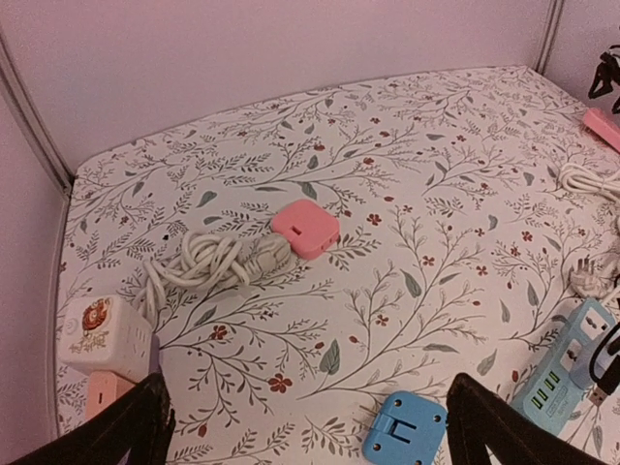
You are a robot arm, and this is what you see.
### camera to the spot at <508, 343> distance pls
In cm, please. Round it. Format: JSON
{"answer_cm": 27}

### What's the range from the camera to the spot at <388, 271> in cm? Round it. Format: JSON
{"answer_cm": 33}

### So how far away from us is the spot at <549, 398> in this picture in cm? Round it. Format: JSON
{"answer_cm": 20}

